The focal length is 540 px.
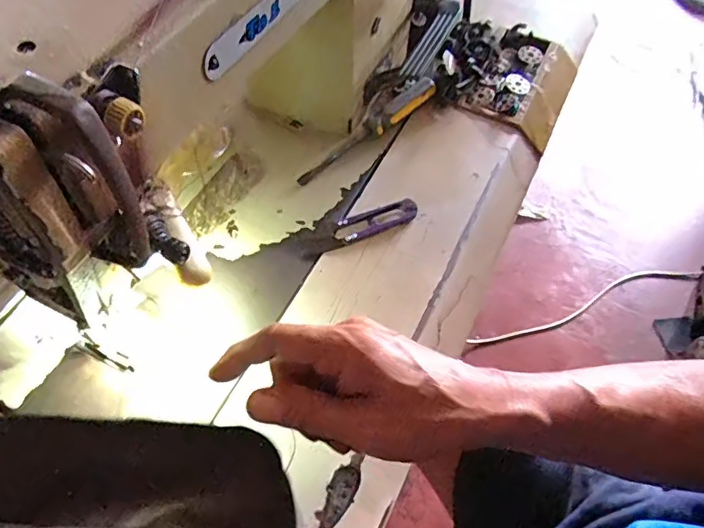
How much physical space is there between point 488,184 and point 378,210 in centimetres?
10.7

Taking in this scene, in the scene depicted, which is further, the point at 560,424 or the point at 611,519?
the point at 611,519

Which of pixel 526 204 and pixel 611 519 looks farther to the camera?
pixel 526 204

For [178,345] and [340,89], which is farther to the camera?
[340,89]

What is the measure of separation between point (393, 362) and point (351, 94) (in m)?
0.293

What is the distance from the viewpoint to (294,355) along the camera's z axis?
0.899ft

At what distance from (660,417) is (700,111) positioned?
1928 millimetres

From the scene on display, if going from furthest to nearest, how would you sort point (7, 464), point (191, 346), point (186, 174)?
1. point (186, 174)
2. point (191, 346)
3. point (7, 464)

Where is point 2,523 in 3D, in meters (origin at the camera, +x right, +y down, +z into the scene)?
(-0.167, 0.124, 0.250)

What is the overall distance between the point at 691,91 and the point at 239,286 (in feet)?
6.547

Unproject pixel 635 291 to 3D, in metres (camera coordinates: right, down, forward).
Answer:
(0.695, 0.068, 1.367)

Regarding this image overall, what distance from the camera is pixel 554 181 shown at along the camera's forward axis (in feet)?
5.094

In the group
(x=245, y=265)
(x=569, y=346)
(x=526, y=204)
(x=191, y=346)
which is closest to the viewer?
(x=191, y=346)

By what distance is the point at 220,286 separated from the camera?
40.6 centimetres

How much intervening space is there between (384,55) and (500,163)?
0.478ft

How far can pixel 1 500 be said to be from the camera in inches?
9.99

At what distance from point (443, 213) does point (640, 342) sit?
1088mm

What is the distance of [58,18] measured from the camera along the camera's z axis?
222 mm

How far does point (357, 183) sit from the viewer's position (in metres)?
0.474

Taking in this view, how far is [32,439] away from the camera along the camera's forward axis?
0.269m

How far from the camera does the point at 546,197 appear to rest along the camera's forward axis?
4.971 ft

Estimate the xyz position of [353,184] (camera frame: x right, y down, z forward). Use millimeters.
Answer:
(1, -70, 475)

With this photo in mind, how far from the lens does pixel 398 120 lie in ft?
1.647
